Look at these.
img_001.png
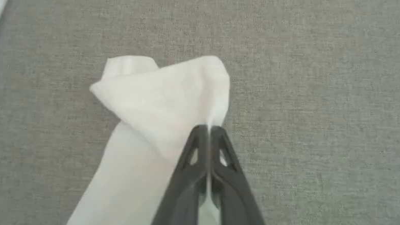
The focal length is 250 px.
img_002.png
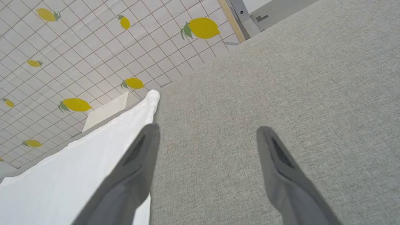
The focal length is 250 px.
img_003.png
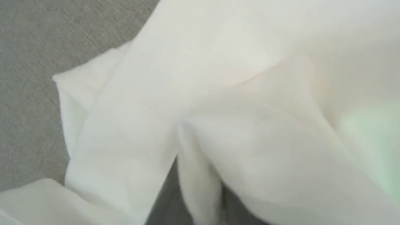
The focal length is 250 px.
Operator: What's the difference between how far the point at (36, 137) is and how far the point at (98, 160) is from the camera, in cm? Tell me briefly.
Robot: That's about 2.5 cm.
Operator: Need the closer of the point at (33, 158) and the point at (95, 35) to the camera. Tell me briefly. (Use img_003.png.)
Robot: It looks like the point at (95, 35) is nearer.
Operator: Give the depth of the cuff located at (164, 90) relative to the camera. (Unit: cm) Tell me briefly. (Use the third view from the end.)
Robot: I'd say 14.3 cm.
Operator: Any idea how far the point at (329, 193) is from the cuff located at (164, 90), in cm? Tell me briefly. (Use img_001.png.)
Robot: Somewhere around 11.2 cm.
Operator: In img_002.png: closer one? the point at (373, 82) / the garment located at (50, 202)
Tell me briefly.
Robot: The nearer one is the point at (373, 82).
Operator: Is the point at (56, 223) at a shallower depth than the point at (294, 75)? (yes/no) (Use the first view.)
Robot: yes
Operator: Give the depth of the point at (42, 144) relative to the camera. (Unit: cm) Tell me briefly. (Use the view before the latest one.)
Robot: It's 116.1 cm away.
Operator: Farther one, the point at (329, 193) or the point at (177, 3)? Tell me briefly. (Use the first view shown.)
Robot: the point at (177, 3)
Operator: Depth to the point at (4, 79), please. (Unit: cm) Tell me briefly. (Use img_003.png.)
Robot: Approximately 15.7 cm.
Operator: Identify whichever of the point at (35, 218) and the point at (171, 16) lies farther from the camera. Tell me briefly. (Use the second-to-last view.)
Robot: I'd go with the point at (171, 16).
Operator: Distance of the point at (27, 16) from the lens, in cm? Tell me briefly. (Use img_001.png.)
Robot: Around 16.9 cm.
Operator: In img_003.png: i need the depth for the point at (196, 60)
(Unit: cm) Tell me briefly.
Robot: The point at (196, 60) sits about 11.4 cm away.
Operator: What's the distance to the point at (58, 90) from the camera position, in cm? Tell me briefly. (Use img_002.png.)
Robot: 96.4 cm.
